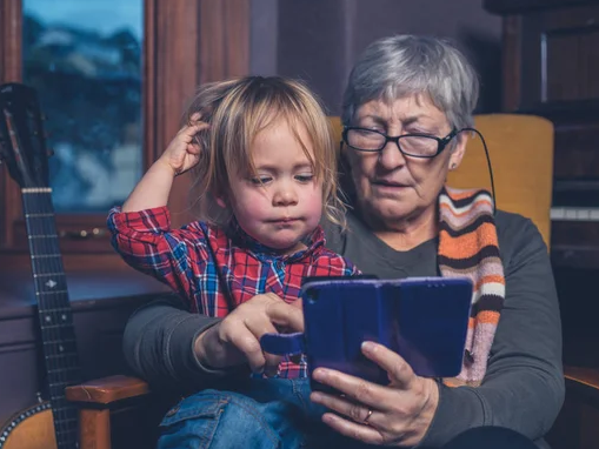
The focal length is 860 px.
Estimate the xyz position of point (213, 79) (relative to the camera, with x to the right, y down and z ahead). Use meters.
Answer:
(-0.24, -0.40, 2.38)

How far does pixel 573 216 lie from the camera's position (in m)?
2.00

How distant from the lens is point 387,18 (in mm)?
2478

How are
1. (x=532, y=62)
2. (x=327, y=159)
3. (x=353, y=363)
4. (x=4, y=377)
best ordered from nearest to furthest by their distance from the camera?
(x=353, y=363)
(x=327, y=159)
(x=4, y=377)
(x=532, y=62)

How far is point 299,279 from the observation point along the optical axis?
1.38 metres

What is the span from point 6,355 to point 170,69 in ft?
3.15

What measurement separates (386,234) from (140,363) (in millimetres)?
576

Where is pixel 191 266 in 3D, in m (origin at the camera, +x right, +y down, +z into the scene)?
(-0.17, 0.07, 1.35)

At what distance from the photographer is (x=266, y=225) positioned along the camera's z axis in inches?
51.3

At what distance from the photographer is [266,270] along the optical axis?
1.36 m

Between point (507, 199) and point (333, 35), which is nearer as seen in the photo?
point (507, 199)

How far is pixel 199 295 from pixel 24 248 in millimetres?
1263

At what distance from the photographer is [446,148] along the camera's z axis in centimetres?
160

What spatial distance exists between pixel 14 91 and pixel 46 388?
2.16 feet

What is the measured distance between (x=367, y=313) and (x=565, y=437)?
159 cm

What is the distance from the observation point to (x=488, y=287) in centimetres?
150

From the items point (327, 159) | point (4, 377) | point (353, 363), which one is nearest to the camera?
point (353, 363)

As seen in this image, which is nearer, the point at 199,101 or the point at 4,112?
the point at 199,101

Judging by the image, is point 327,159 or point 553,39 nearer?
point 327,159

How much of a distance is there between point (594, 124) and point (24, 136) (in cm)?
132

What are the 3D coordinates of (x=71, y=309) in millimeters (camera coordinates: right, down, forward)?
(-494, 185, 1848)

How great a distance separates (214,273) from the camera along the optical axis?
4.48ft

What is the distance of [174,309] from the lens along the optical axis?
1403 millimetres
